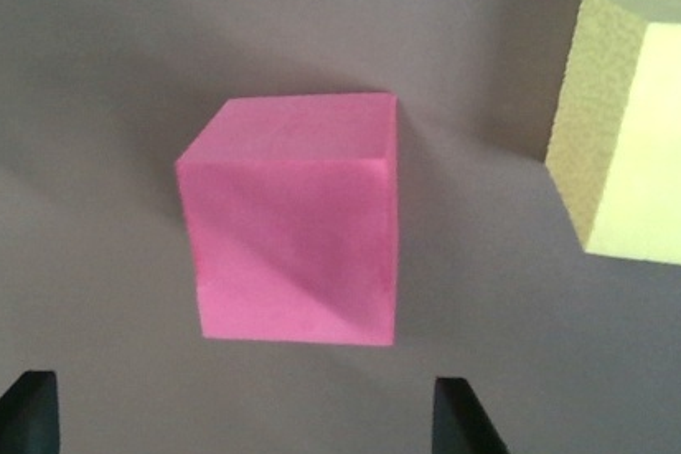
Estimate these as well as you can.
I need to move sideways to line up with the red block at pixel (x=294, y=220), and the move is 1.2 centimeters right.
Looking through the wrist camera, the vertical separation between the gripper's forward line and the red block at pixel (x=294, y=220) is 4.7 centimeters up.
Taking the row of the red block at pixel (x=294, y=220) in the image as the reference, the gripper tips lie below it.
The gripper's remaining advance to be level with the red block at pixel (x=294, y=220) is 1.5 centimeters.
